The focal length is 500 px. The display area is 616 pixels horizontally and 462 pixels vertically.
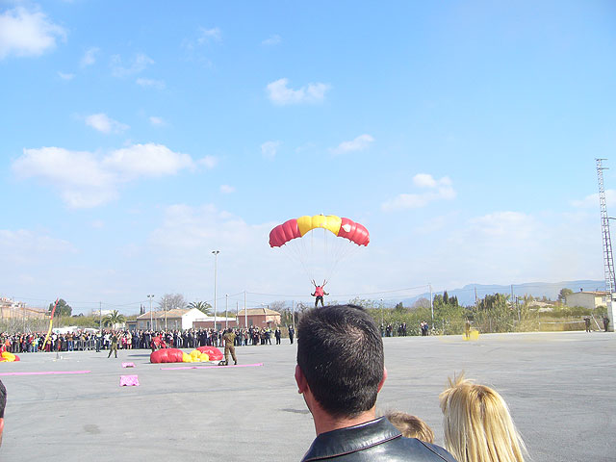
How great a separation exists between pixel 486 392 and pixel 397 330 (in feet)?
187

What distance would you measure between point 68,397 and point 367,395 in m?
14.9

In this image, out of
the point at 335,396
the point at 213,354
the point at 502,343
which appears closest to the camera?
the point at 335,396

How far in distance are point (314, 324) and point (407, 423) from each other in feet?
4.60

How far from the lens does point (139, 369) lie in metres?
23.4

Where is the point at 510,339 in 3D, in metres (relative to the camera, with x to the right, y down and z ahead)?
(15.55, 8.31, 38.50)

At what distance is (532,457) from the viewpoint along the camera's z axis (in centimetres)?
681

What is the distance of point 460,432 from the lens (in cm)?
290

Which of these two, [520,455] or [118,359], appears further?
[118,359]

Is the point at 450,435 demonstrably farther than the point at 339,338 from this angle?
Yes

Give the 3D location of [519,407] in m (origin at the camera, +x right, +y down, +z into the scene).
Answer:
(4.41, 3.69, 10.48)

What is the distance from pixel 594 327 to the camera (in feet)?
175

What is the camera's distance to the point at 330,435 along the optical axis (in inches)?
69.7

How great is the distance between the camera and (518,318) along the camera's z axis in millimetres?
55188

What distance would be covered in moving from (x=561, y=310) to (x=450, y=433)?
6755 cm

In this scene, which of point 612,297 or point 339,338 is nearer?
point 339,338

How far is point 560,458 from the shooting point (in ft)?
22.1

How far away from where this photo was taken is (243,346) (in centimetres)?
4447

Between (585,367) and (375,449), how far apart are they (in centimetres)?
1901

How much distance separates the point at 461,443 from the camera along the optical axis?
287 centimetres

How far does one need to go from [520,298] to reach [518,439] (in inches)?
2323

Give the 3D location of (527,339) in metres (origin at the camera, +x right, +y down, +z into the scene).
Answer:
(16.44, 8.10, 37.50)

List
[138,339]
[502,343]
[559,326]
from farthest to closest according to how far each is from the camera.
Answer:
[559,326] → [138,339] → [502,343]
